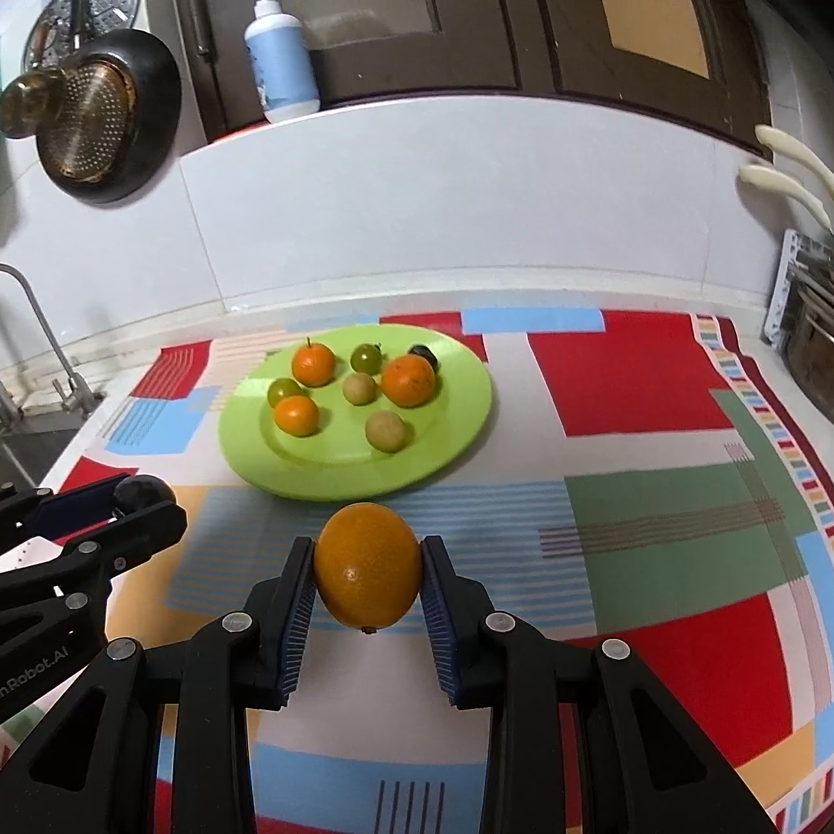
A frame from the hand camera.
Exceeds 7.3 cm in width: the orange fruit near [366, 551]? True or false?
False
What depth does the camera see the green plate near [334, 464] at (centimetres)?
27.1 cm
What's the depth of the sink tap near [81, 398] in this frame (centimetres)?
42.8 cm
